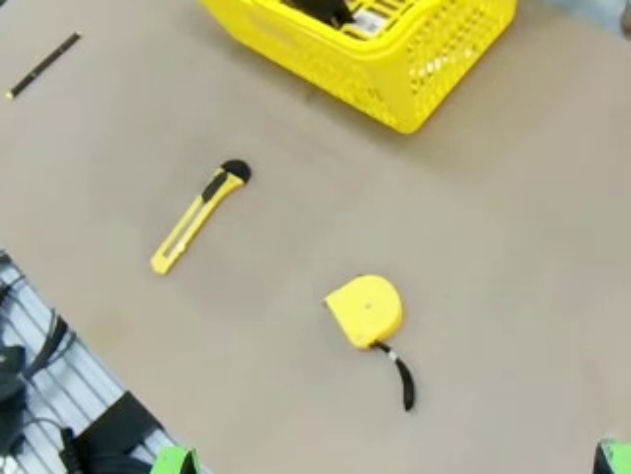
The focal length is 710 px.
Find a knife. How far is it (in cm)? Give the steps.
Location: (198, 214)
Endpoints: (150, 268), (244, 163)
Size in the image = √((244 − 150)² + (268 − 163)²) = 141 px
Real size ≈ 14.6 cm
Distance = focal length × real size ÷ size in the image = 710 × 14.6 ÷ 141 = 73.5 cm
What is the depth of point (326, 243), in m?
0.683
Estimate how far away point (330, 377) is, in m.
0.629
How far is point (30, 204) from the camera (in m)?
0.789
